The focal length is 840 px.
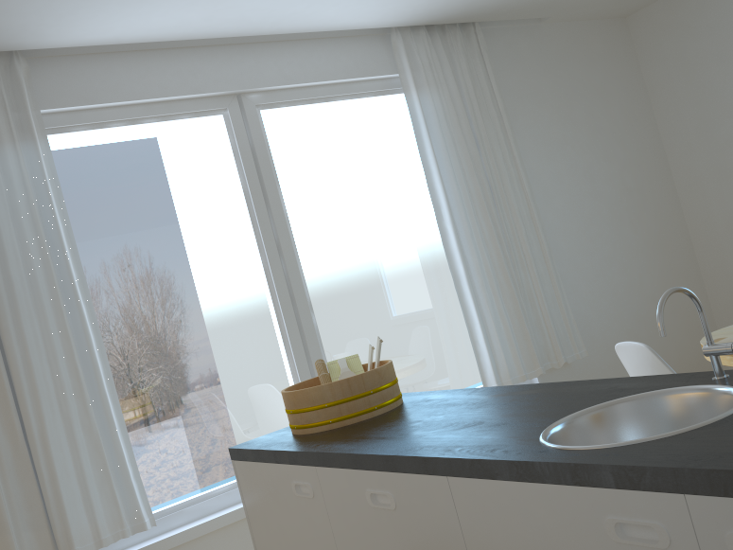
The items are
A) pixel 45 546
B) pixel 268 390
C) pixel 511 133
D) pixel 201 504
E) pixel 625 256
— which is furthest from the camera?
pixel 625 256

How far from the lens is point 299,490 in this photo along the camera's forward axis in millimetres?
2410

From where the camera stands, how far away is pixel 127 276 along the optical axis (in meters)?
3.83

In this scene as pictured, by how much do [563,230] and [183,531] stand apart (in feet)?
9.39

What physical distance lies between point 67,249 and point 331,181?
4.79 feet

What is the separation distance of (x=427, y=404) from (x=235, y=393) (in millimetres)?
1688

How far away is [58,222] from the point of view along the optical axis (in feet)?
11.6

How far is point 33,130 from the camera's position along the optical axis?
3551 millimetres

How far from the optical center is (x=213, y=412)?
12.9 ft

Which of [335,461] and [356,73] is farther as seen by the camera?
[356,73]

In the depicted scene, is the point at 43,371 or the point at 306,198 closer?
the point at 43,371

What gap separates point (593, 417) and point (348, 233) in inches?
109

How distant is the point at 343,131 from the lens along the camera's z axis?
14.9 ft

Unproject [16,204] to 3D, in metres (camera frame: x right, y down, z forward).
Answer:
(-1.44, -0.29, 3.46)

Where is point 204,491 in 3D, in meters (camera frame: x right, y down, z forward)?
(-0.74, 0.98, 3.86)

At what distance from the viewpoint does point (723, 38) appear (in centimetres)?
525

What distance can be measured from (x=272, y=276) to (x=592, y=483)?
114 inches

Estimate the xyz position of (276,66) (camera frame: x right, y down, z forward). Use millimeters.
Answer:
(-464, -1075, 4292)

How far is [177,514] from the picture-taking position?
375cm

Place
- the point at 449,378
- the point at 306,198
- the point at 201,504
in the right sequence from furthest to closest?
the point at 449,378 > the point at 306,198 > the point at 201,504

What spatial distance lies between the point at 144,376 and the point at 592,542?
2.73 m

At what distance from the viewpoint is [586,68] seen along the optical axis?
5.51 meters

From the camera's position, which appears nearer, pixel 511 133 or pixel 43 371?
pixel 43 371
